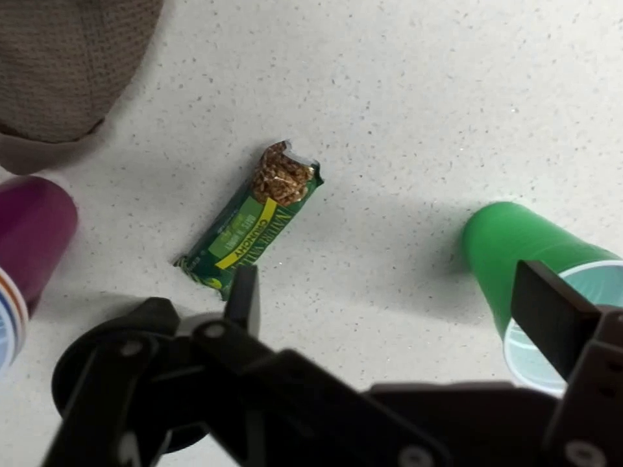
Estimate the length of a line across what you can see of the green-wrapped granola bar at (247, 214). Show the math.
True span ≈ 4.1 cm
Endpoints: (229, 200), (275, 237)
Apparent span = √((275 − 229)² + (237 − 200)²) = 59 px
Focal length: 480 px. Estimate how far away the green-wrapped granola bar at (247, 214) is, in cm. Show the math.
Depth = focal length × true span ÷ apparent span = 480 × 4.1 ÷ 59 = 33.4 cm
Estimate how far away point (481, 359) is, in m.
0.428
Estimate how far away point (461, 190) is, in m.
0.353
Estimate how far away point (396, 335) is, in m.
0.412
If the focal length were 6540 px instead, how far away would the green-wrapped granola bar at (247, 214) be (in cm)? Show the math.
Depth = focal length × true span ÷ apparent span = 6540 × 4.1 ÷ 59 = 454.5 cm
